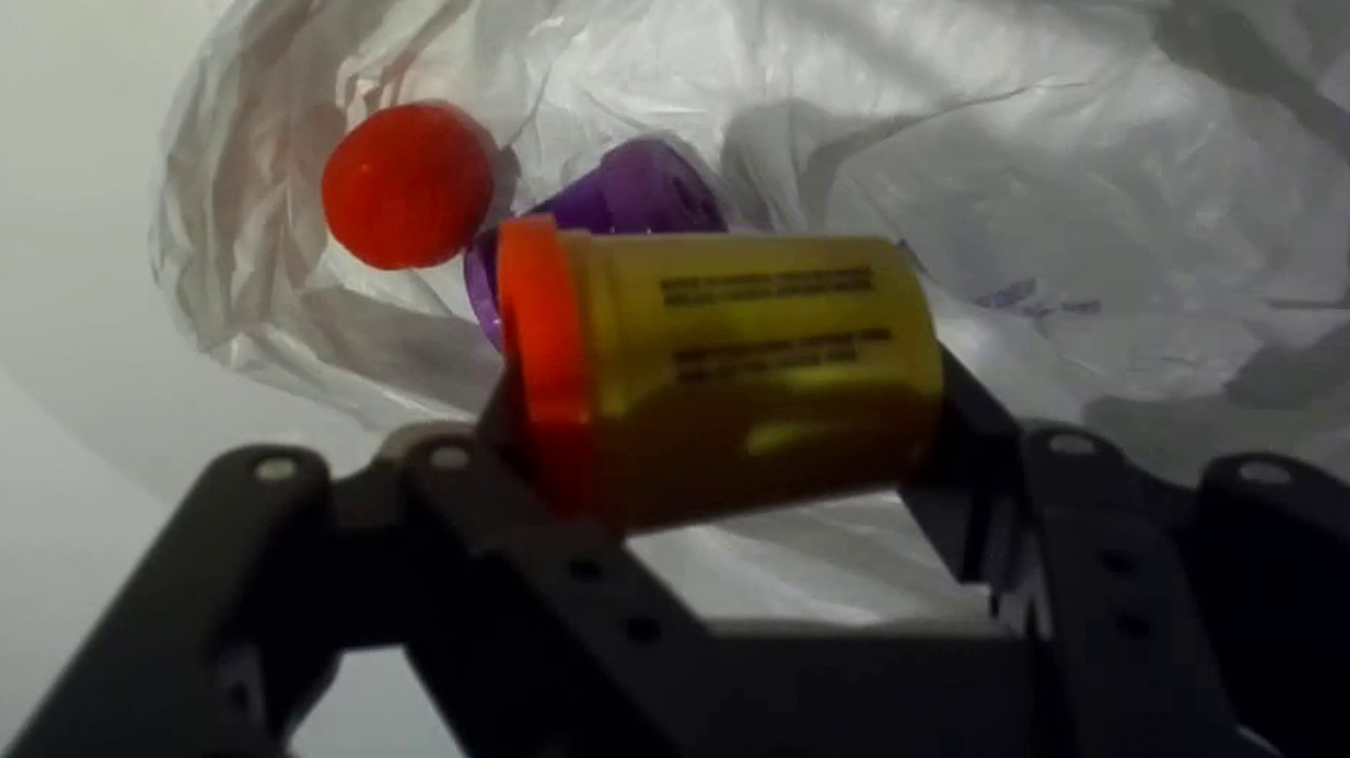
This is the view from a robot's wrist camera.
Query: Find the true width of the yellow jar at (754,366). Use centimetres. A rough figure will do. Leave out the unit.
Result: 4
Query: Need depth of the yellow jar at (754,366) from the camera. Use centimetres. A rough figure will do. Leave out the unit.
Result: 14
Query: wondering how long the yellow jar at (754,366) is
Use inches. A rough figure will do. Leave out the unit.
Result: 2
